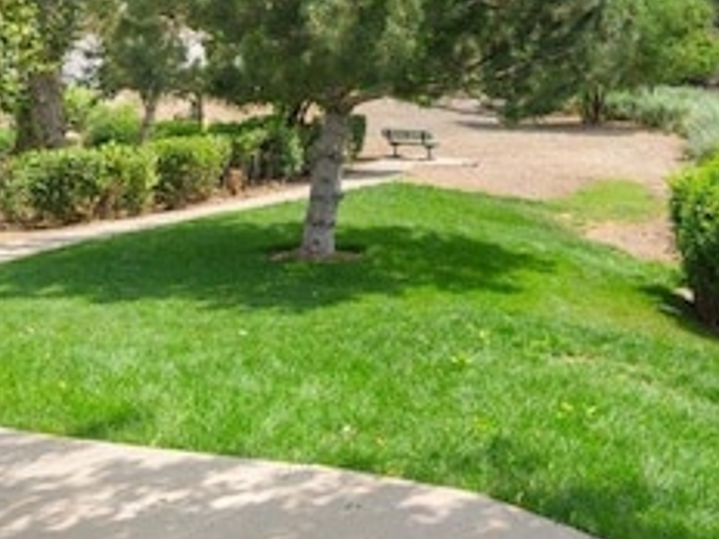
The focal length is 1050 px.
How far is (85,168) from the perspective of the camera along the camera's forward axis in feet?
47.2

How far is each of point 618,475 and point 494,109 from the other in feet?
23.2

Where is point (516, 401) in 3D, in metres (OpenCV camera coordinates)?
(0.78, 0.64, 5.16)

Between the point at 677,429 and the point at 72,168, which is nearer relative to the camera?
the point at 677,429

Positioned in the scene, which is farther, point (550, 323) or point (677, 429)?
point (550, 323)

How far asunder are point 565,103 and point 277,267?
325cm

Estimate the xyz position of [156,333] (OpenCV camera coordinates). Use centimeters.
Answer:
(-130, 40, 718)

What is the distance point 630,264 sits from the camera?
38.1ft

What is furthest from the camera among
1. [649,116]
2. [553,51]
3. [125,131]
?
[649,116]

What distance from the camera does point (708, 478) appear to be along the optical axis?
4184 mm

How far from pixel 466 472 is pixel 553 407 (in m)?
0.88

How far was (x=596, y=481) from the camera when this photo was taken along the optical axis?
13.6 ft

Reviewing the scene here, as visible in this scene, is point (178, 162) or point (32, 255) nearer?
point (32, 255)

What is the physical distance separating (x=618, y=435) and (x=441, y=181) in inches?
536

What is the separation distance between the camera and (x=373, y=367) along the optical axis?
235 inches

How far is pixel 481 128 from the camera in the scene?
99.3ft

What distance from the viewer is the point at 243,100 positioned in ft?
31.6

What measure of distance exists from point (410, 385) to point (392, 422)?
55 centimetres

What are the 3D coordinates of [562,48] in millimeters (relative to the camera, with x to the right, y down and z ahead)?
(1939, -2109, 9754)

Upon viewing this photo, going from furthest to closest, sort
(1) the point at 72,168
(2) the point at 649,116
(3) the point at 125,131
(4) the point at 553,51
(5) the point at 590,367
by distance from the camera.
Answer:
(2) the point at 649,116
(3) the point at 125,131
(1) the point at 72,168
(4) the point at 553,51
(5) the point at 590,367

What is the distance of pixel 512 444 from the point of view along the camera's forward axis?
4.58m

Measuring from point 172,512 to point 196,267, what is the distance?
6329 mm

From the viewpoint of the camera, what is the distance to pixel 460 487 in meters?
4.23
